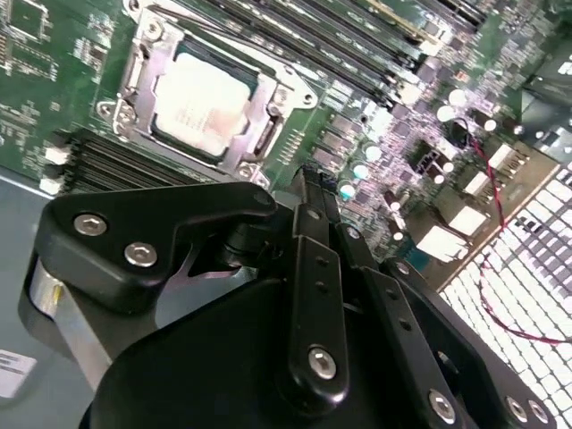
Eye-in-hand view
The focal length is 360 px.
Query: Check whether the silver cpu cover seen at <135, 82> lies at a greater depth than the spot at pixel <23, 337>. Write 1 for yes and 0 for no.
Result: 1
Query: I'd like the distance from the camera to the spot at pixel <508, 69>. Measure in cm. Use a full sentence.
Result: The spot at pixel <508, 69> sits 17.8 cm from the camera.
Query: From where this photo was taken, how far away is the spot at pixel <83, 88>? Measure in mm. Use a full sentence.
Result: The range from the camera to the spot at pixel <83, 88> is 185 mm.
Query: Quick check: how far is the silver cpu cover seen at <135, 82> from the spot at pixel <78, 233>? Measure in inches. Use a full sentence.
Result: A string stretched from the silver cpu cover seen at <135, 82> to the spot at pixel <78, 233> would measure 5.3 in.
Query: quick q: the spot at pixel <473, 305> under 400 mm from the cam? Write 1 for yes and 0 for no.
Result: 1
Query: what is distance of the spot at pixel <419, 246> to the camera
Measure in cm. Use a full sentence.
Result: The spot at pixel <419, 246> appears at a camera distance of 19.8 cm.
